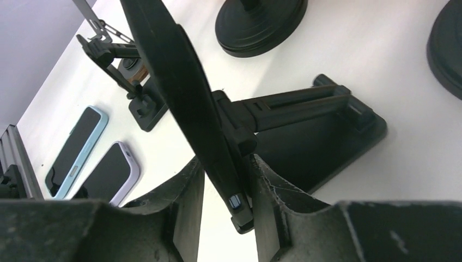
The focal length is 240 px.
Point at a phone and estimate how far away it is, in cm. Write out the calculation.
Pixel: (87, 130)
Opposite edges: (51, 194), (99, 109)
Size in the image = √((99 − 51)² + (194 − 109)²) = 98 px
True size ≈ 15.0 cm
Depth = focal length × true size / size in the image = 240 × 15.0 / 98 = 36.7 cm
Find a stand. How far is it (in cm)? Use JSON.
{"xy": [255, 24], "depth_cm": 25.7}
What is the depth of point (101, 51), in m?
0.238
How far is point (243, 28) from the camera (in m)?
0.265
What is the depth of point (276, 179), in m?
0.099
